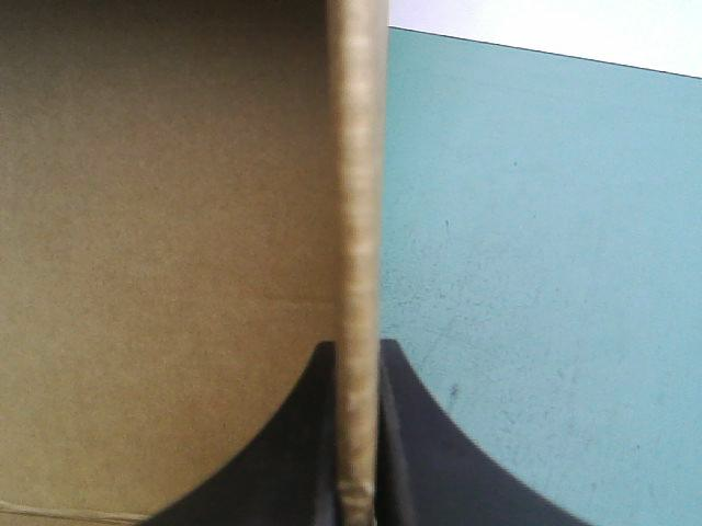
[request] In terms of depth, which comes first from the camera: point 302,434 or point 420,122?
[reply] point 302,434
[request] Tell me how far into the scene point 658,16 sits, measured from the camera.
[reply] 53.9 centimeters
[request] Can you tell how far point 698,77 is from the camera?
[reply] 53.6 centimeters
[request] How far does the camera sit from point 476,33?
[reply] 57.5 centimeters
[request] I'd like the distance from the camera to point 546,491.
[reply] 38.8 centimeters
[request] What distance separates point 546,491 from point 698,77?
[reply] 42.1 centimeters
